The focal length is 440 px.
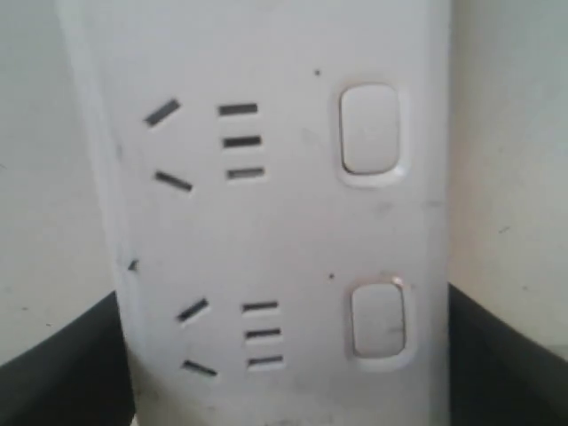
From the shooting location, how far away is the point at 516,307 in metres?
0.179

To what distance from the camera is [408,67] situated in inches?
2.91

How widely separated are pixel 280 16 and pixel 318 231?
3.7 cm

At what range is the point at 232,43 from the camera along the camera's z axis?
7.2cm

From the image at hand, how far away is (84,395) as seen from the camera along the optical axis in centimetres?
7.7

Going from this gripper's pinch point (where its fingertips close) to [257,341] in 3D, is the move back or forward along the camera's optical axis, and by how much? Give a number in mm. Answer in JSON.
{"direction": "back", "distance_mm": 35}

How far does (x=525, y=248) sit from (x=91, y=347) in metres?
0.157

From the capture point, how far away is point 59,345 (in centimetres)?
7.8

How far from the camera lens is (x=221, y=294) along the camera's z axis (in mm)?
82

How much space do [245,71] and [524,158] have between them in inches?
4.78

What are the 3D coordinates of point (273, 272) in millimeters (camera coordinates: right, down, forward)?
(-2, 15, 81)

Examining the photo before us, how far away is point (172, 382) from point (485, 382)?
5.9cm

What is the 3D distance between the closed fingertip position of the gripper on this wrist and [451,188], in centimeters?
7.7

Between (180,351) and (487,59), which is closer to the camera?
(180,351)

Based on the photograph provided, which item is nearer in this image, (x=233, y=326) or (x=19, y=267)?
(x=233, y=326)

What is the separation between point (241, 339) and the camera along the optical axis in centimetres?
8.5

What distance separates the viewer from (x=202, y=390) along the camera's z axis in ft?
0.224

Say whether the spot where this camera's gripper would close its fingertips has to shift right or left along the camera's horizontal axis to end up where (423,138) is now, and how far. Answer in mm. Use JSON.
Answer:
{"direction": "right", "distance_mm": 23}

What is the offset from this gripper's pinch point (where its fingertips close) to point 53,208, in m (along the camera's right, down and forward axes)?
(-0.080, -0.027, 0.032)

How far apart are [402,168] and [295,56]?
0.089ft

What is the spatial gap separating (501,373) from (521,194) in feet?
0.333

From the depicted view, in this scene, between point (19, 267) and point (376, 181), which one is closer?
point (376, 181)

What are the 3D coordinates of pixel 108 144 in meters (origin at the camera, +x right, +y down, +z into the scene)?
(-0.030, -0.008, 0.075)

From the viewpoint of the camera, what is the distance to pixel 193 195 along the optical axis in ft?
0.254

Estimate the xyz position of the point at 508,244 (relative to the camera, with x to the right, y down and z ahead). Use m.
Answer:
(0.087, 0.020, 0.169)
